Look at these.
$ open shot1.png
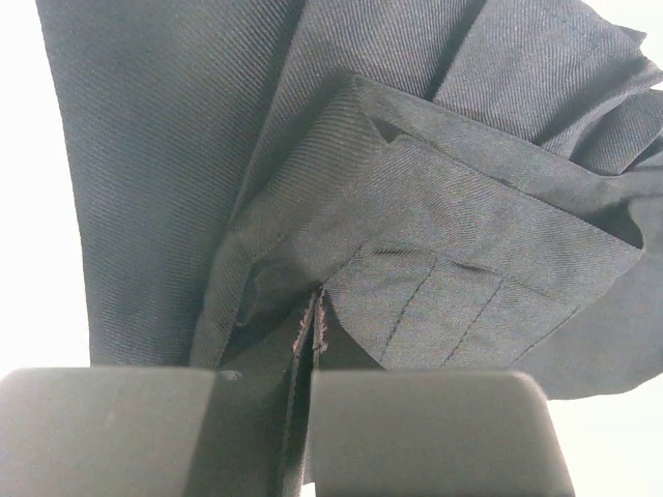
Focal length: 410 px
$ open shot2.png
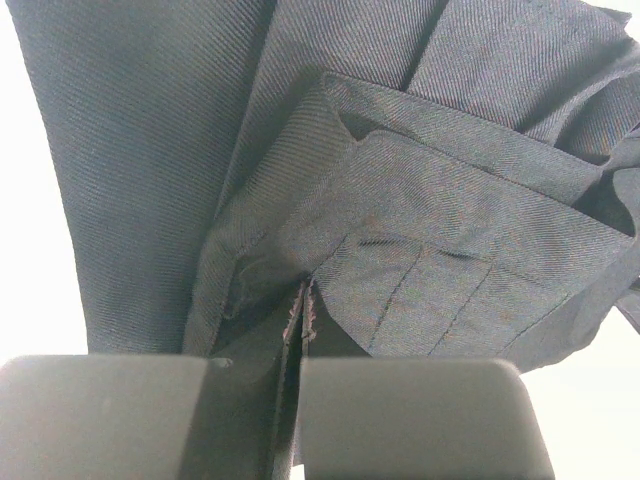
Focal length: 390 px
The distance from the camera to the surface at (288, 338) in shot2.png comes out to 0.091 metres.
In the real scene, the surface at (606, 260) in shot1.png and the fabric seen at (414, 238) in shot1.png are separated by 0.100 metres, point to point.
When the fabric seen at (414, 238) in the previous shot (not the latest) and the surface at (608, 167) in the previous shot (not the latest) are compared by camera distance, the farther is the surface at (608, 167) in the previous shot (not the latest).
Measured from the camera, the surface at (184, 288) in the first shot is 0.114 metres away.
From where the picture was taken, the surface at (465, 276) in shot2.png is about 0.172 metres away.
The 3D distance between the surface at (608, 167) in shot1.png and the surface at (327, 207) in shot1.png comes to 0.130 metres.
